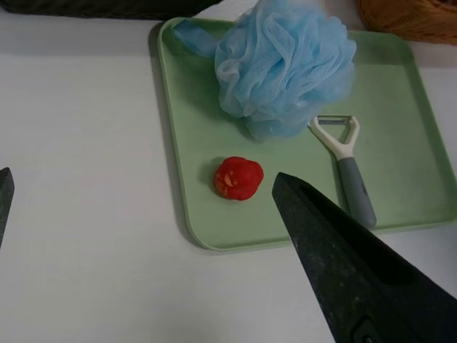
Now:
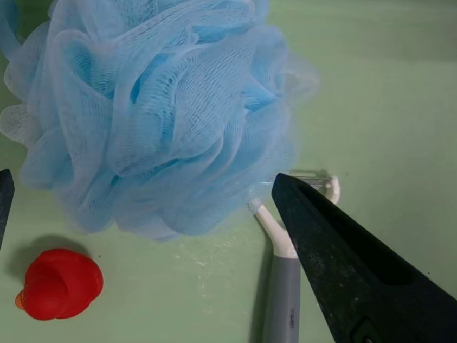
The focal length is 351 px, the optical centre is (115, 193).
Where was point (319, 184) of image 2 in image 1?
[343, 122]
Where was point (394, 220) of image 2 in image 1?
[387, 142]
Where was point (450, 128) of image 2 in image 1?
[392, 95]
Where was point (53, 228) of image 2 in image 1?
[219, 152]
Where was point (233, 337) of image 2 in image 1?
hidden
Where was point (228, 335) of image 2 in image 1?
hidden
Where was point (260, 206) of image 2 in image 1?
[323, 132]
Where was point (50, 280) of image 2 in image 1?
[241, 163]
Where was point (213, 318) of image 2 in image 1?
hidden
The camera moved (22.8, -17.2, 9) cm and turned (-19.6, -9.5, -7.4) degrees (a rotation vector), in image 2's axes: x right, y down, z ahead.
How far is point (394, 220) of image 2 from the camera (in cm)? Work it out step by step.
Same point in image 1: (387, 142)
Lens distortion: small
With the camera's turn undone = (387, 142) rotated by (19.6, 9.5, 7.4) degrees = (550, 39)
Disparity in y = 39 - 220 = -181 px
Pixels from centre = 39 - 193 = -154 px
Depth = (focal length * move down - pixels from centre * move ahead) / disparity = (351 * (-17.2) - (-154) * 9) / (-181) = (-6037.2 - (-1386)) / (-181) = -4651.2 / (-181) = 25.7 cm
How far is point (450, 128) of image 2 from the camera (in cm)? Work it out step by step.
Same point in image 1: (392, 95)
Lens distortion: too large to triangulate
Depth: about 25.0 cm
